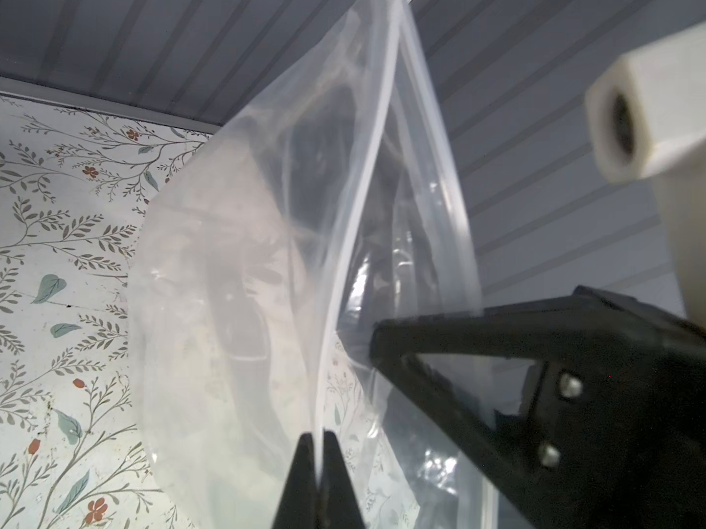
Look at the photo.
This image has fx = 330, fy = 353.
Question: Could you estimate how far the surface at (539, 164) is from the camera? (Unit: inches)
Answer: 19.6

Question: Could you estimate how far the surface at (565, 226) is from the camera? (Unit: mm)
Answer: 497

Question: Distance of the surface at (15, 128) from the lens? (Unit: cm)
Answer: 29.9

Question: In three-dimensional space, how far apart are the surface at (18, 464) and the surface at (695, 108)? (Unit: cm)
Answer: 39.5

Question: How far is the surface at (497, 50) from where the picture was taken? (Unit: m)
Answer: 0.498

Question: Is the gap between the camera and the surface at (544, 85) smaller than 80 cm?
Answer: yes

